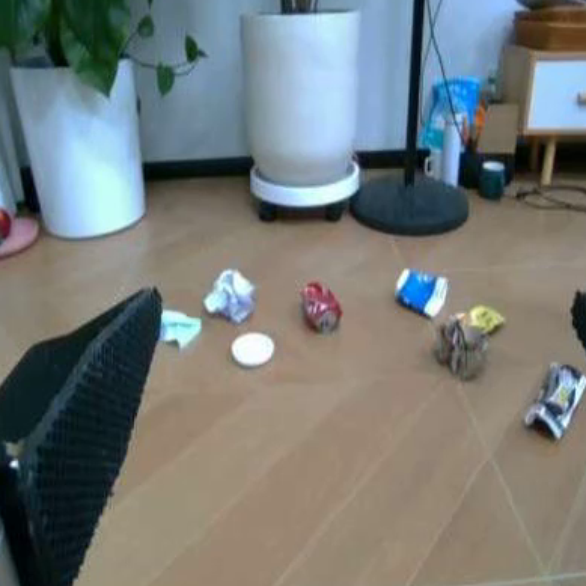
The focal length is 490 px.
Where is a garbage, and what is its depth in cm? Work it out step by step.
Pixel: (231, 299)
Opposite edges: (212, 285), (254, 310)
Size in pixels = sqrt((254 - 212)^2 + (310 - 285)^2) = 49 px
Physical size ≈ 11.5 cm
Depth = focal length * physical size / size in pixels = 490 * 11.5 / 49 = 115.0 cm
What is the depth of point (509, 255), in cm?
144.3
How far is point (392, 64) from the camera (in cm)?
199.5
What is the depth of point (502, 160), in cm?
184.2
